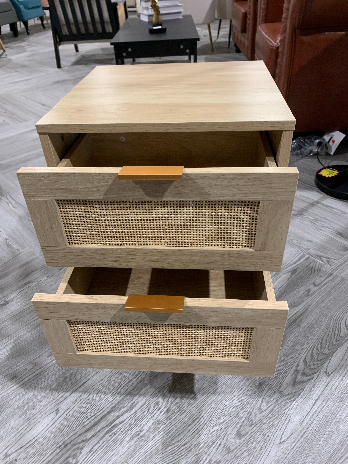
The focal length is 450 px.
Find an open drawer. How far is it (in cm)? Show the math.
Position in the image: (163, 209)
Endpoints: (29, 205), (293, 198)
Apparent size = √((293 − 29)² + (205 − 198)²) = 264 px
True size ≈ 38.9 cm
Depth = focal length × true size / apparent size = 450 × 38.9 / 264 = 66.3 cm
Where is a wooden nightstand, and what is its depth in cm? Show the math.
Position in the image: (166, 216)
Endpoints: (157, 370), (175, 66)
Apparent size = √((175 − 157)² + (370 − 66)²) = 305 px
True size ≈ 46.1 cm
Depth = focal length × true size / apparent size = 450 × 46.1 / 305 = 68.0 cm
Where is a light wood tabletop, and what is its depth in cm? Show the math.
Position in the image: (171, 100)
Endpoints: (36, 124), (281, 94)
Apparent size = √((281 − 36)² + (124 − 94)²) = 247 px
True size ≈ 39.1 cm
Depth = focal length × true size / apparent size = 450 × 39.1 / 247 = 71.2 cm
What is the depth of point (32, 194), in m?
0.643
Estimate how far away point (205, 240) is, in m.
0.677
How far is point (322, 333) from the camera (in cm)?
88.8
